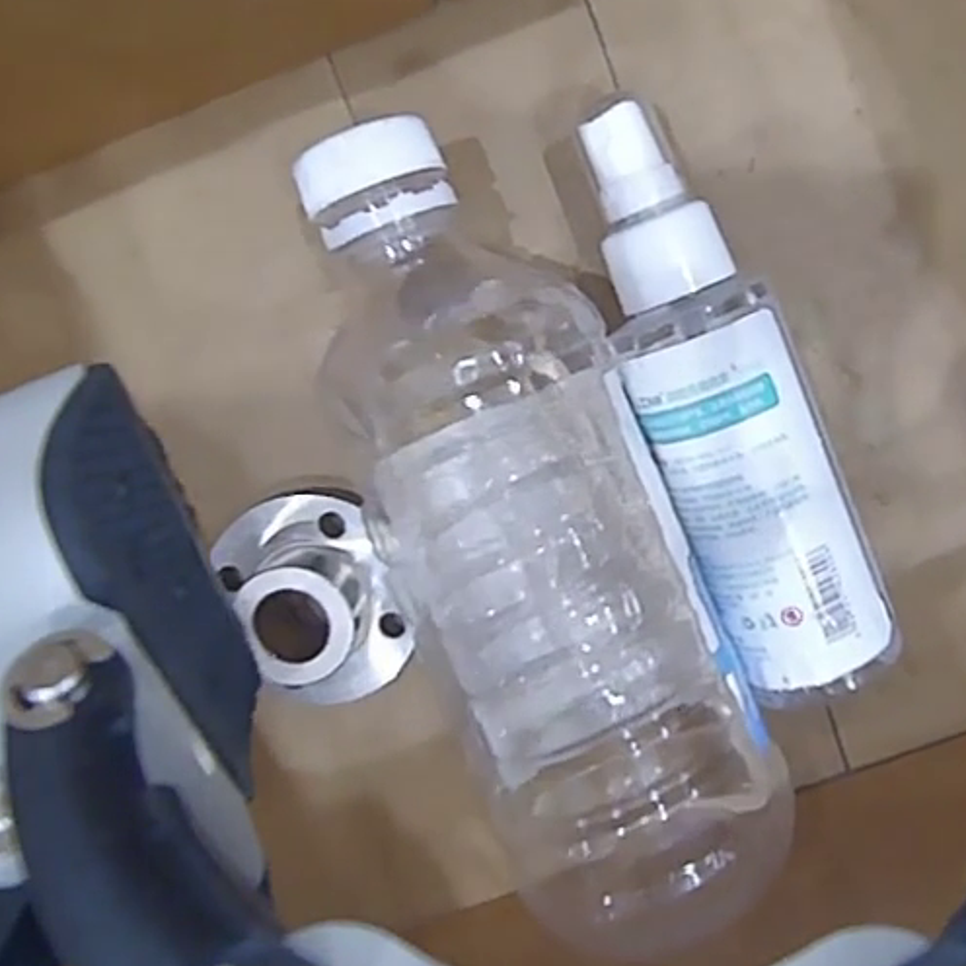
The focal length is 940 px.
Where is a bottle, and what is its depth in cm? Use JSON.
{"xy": [711, 372], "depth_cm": 19.6}
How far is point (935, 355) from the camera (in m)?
0.239
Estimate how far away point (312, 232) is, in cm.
23.3
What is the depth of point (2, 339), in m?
0.237
